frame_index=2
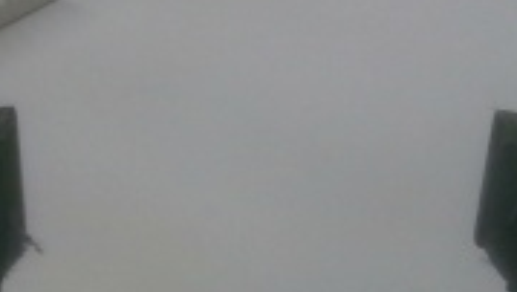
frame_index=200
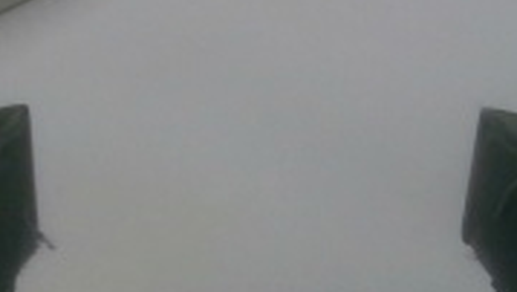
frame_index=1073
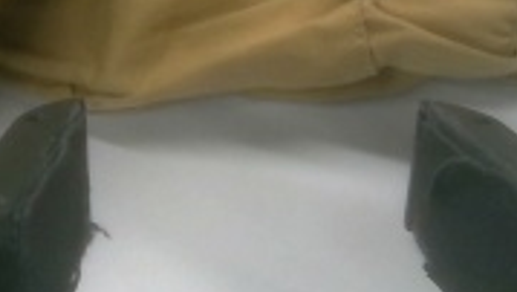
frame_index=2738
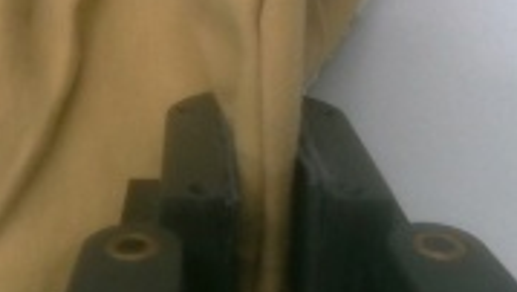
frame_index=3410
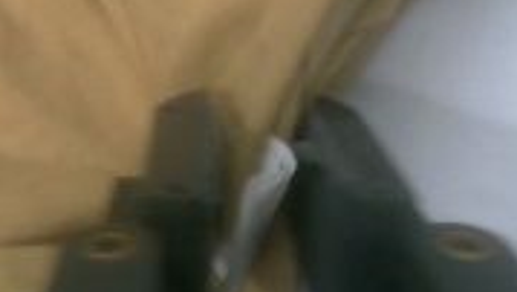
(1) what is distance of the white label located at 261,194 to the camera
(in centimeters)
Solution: 8.5 cm.
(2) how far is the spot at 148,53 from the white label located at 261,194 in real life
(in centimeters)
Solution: 2.7 cm.
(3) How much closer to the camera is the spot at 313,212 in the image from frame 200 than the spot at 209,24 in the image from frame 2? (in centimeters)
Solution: 16.6 cm.
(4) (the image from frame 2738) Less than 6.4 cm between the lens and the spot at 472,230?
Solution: Nope.
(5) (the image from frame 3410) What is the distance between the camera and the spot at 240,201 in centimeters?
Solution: 8.6 cm.
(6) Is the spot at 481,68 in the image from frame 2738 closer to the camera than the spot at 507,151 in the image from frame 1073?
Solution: Nope.
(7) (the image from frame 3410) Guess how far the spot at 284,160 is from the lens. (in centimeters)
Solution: 8.6 cm.
